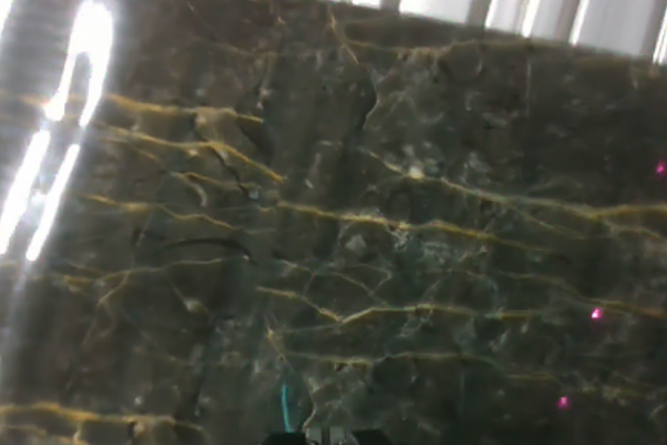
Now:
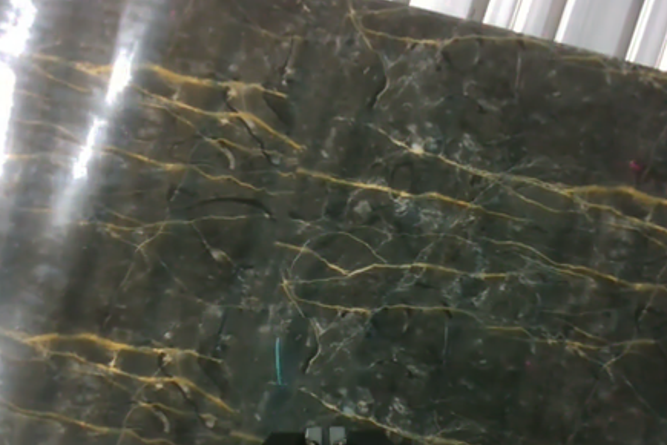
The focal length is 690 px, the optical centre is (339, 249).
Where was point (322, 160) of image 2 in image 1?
[307, 191]
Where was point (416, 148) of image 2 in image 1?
[414, 172]
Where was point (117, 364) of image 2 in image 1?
[82, 436]
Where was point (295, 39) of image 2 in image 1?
[270, 56]
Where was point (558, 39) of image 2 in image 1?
[573, 39]
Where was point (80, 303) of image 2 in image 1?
[37, 367]
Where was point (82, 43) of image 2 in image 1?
[29, 74]
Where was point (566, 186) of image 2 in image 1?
[592, 208]
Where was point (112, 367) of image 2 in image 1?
[77, 440]
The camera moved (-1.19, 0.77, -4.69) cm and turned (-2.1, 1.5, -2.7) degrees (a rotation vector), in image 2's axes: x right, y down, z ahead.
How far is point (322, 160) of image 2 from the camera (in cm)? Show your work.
Same point in image 1: (307, 191)
Lens distortion: small
Without the rotation = (307, 191) rotated by (2.1, -1.5, 2.7) degrees = (292, 163)
Shift in x = 292 - 322 = -30 px
Pixels from centre = 292 - 339 = -47 px
Depth = (focal length · move right - pixels from centre · move ahead) / shift = (690 · (-1.19) - (-47) · (-4.69)) / (-30) = (-821.1 - 220.43) / (-30) = -1041.53 / (-30) = 34.7 cm
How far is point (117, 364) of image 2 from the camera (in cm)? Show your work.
Same point in image 1: (82, 436)
Lens distortion: small
Without the rotation = (82, 436) rotated by (2.1, -1.5, 2.7) degrees = (56, 398)
Shift in x = 56 - 117 = -61 px
Pixels from centre = 56 - 339 = -283 px
Depth = (focal length · move right - pixels from centre · move ahead) / shift = (690 · (-1.19) - (-283) · (-4.69)) / (-61) = (-821.1 - 1327.27) / (-61) = -2148.37 / (-61) = 35.2 cm
